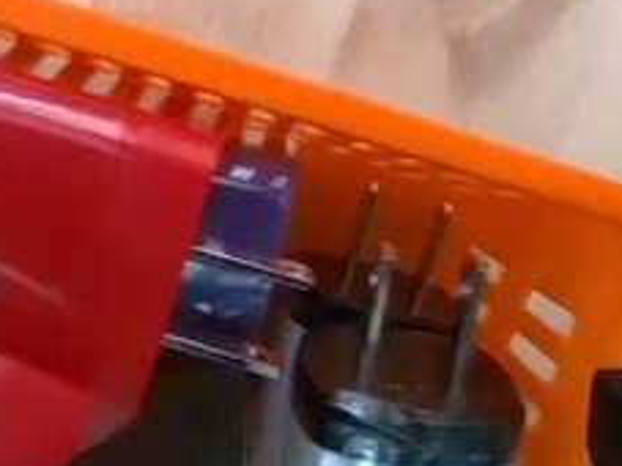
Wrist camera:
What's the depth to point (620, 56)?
15.4 cm
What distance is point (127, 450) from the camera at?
8.0 cm
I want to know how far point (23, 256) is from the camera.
9.8 cm
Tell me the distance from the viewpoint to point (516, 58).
15.3 cm
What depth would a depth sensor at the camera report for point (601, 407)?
10.1 cm
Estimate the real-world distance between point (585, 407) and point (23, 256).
6.8 cm
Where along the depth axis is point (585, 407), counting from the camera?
10.6 cm
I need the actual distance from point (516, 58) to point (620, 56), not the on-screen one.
1.9 cm
